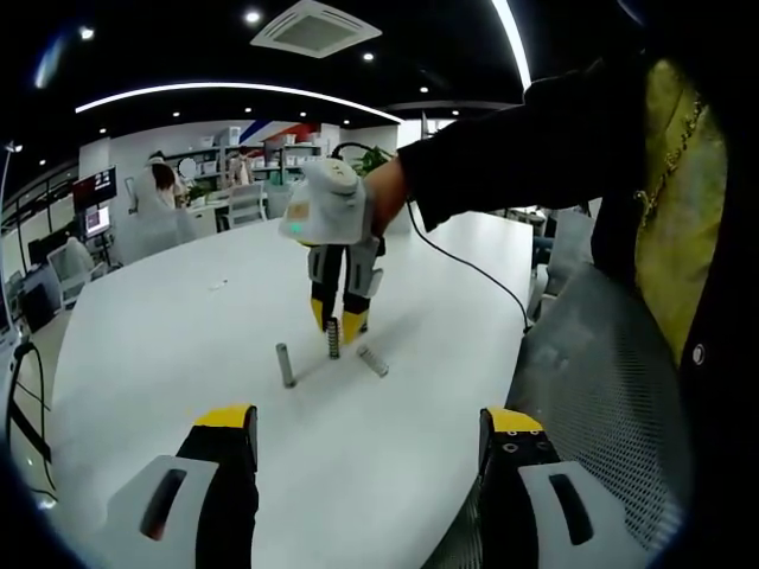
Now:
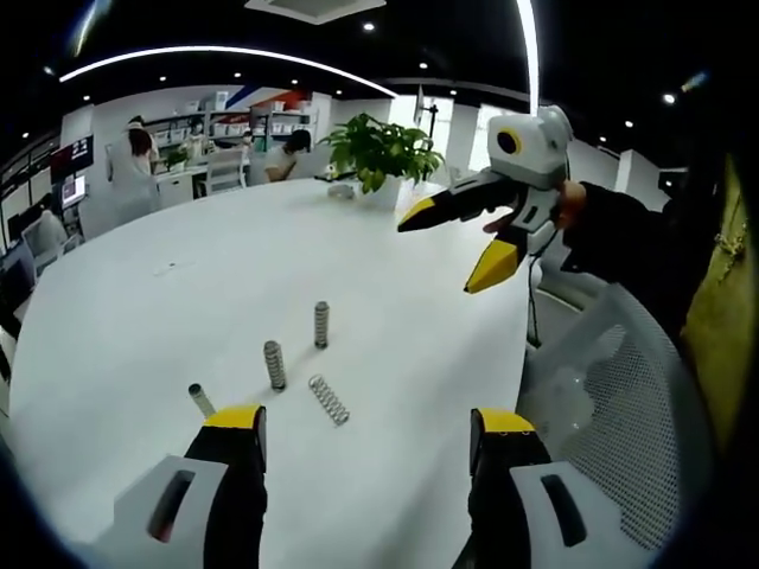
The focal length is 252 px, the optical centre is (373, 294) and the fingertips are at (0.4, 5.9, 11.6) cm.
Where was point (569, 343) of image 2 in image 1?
[547, 325]
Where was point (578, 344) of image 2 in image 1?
[554, 326]
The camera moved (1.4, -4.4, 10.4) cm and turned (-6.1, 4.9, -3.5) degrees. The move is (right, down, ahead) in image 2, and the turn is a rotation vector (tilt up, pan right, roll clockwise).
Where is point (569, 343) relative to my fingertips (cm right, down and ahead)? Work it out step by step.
Same point in image 1: (547, 325)
Lens distortion: too large to triangulate
Depth by eye: about 23.3 cm
Right of the camera: about 23.9 cm
Down from the camera: about 5.9 cm
From the fingertips = (right, down, depth) - fingertips = (23.9, 5.9, 23.3) - (0.4, 5.9, 11.6) = (23.5, 0.0, 11.7) cm
Between the fingers? no
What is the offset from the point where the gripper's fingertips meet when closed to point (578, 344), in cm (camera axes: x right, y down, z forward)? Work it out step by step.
Same point in image 1: (554, 326)
Lens distortion: too large to triangulate
Depth by eye: about 21.9 cm
Right of the camera: about 24.1 cm
Down from the camera: about 5.9 cm
From the fingertips = (right, down, depth) - fingertips = (24.1, 5.9, 21.9) - (0.4, 5.9, 11.6) = (23.7, 0.0, 10.3) cm
Between the fingers? no
